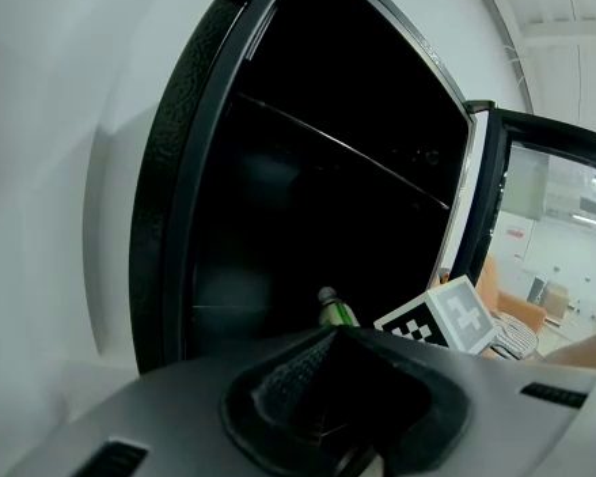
(1) Can you tell me which is farther away, the spot at (497, 131) or the dark fridge near (189, 152)?
Solution: The spot at (497, 131)
(2) Of the spot at (500, 280) and the spot at (219, 99), which lies nearer to the camera?
Solution: The spot at (219, 99)
(3) Depth order question: does the spot at (489, 64) come after the spot at (151, 261) going away from the camera? Return a boolean.
Solution: True
(4) How far back from the lens is the spot at (516, 142) (metres)? Round it.
Solution: ~0.18m
(5) What depth does the camera see the spot at (235, 52) at (metres)? Round it.
Solution: ~0.10m
(6) From the spot at (516, 142), how far is the dark fridge near (189, 152) (metres)? Round it.
Solution: ~0.41m
